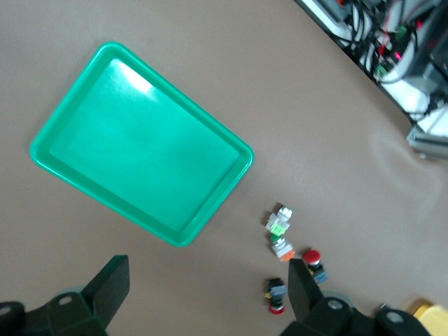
Check whether the width of the green tray is under 62 cm. (yes/no)
yes
What's farther from the viewpoint: the green button or the green tray?
the green button
